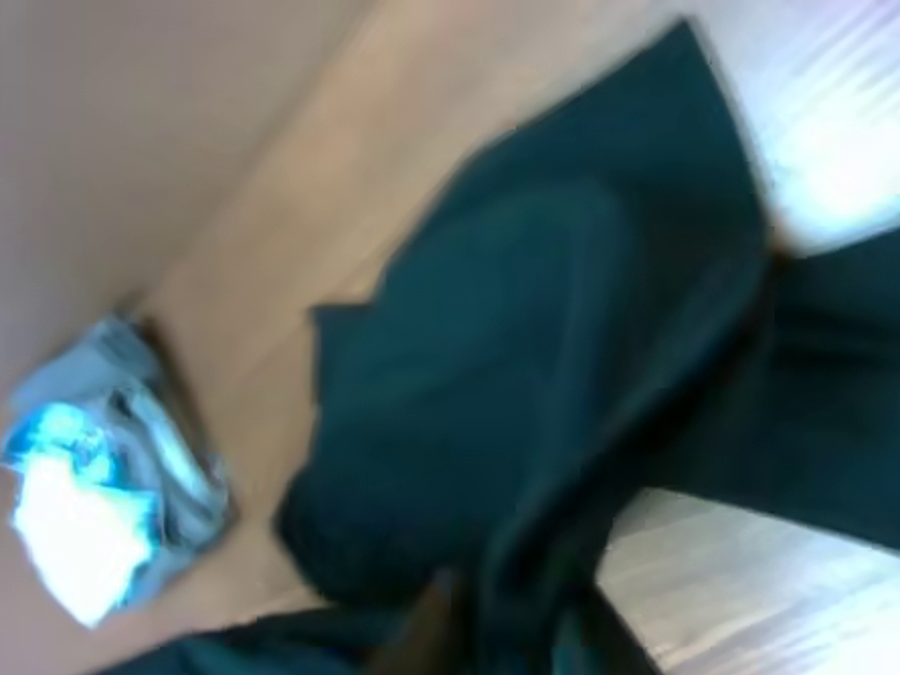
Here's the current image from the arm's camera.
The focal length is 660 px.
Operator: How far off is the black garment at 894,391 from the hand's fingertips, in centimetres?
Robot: 33.7
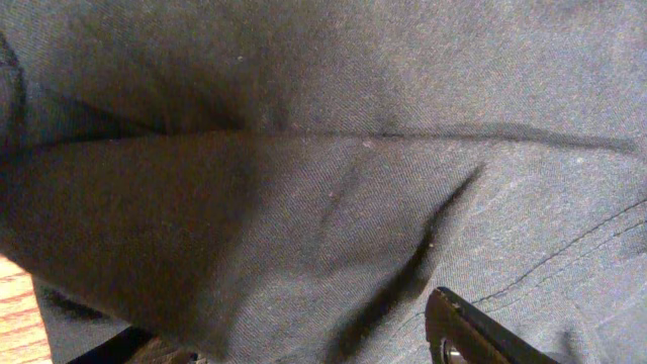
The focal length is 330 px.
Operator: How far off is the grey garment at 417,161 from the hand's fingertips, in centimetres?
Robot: 4.9
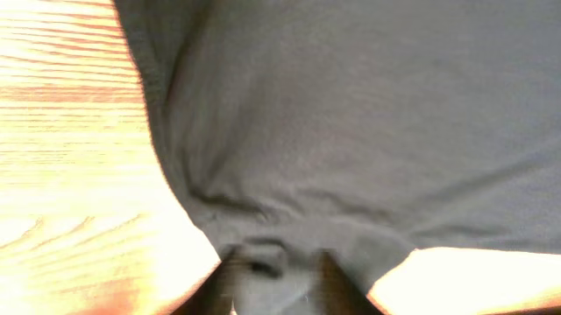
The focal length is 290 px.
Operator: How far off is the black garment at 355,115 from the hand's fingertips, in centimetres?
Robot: 11.7
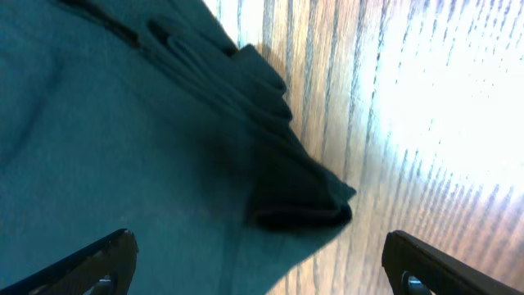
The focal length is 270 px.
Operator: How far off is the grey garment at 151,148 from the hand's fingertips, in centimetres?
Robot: 7.7
